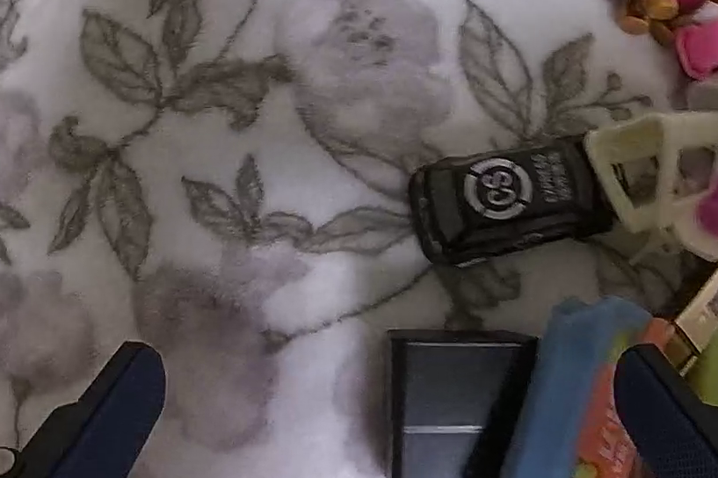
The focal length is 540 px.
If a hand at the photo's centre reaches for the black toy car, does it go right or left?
right
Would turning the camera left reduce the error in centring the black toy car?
no
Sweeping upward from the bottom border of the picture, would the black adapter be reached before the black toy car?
yes
